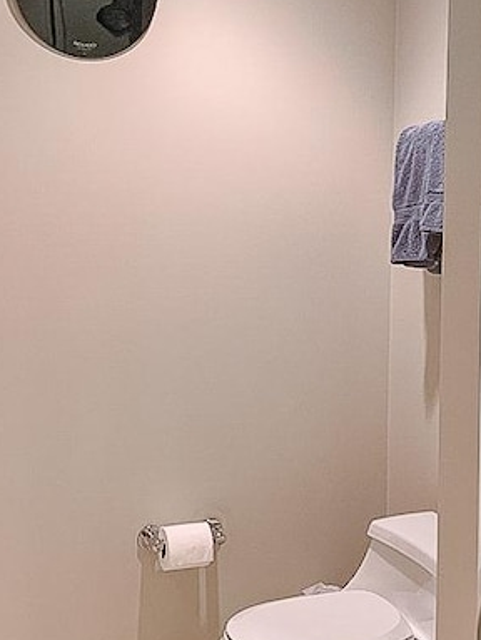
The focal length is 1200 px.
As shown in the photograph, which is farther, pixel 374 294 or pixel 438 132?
pixel 374 294

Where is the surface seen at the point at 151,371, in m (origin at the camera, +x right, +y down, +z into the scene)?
(-0.24, 0.14, 3.31)

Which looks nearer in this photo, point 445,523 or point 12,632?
point 445,523

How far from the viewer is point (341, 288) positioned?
11.4 feet

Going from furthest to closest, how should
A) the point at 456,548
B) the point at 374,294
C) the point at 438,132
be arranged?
the point at 374,294 > the point at 438,132 > the point at 456,548

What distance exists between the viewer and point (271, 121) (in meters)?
3.37

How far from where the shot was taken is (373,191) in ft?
11.5

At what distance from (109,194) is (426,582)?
50.9 inches

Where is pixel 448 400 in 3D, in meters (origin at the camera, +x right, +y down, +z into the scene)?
(0.37, 0.14, 2.14)

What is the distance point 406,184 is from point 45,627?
1.50 m

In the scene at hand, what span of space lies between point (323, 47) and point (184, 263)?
74 centimetres

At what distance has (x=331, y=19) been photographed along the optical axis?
3.40 meters

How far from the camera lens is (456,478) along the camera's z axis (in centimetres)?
212

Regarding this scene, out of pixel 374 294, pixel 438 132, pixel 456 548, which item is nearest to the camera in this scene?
pixel 456 548

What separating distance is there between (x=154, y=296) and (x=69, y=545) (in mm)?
695

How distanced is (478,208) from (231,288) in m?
1.41

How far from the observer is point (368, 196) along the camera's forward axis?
350cm

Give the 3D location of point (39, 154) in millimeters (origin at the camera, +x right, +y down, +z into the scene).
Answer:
(-520, -431, 3152)

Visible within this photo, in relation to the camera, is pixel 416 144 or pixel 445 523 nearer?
pixel 445 523

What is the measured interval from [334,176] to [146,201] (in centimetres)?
57

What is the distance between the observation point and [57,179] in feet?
10.4

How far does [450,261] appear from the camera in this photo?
6.97 ft

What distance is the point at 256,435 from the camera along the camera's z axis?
343 cm
